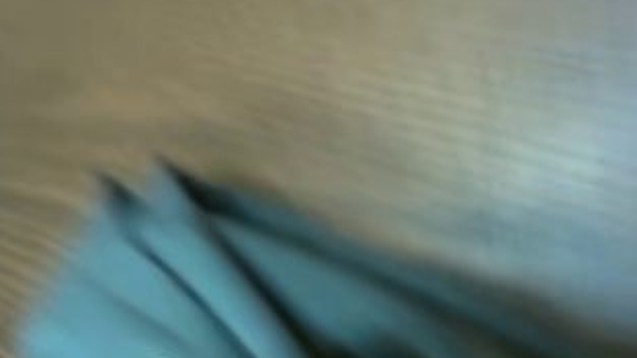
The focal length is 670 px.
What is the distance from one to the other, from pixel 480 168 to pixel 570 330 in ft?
0.15

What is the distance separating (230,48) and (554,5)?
0.10m

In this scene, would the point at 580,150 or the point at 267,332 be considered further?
the point at 267,332

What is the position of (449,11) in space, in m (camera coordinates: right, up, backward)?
(0.036, 0.047, -0.193)

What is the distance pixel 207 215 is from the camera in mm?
223

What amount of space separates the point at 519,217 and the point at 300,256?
63 mm

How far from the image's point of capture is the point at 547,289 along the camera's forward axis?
0.17 meters

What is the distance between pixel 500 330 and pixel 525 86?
6.3 centimetres

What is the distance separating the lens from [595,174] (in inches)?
6.81

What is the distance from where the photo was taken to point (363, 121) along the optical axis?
20.2 cm

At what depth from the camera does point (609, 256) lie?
170 millimetres

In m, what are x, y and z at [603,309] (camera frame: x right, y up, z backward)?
(0.065, -0.031, -0.170)

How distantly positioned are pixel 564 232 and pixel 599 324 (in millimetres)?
22

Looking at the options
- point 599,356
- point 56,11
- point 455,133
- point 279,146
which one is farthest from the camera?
point 56,11

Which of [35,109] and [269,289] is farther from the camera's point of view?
[35,109]

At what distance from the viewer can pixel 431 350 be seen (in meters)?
0.18

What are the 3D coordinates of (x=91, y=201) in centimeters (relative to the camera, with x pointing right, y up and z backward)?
(-8.9, -0.9, -25.0)

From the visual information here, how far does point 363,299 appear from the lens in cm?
19.5

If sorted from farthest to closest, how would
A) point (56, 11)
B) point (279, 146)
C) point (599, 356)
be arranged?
1. point (56, 11)
2. point (279, 146)
3. point (599, 356)

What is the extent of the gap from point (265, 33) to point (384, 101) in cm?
4.9

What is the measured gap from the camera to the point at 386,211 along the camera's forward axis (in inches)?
7.71

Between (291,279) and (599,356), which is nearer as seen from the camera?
(599,356)

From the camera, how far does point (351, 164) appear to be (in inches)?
7.96
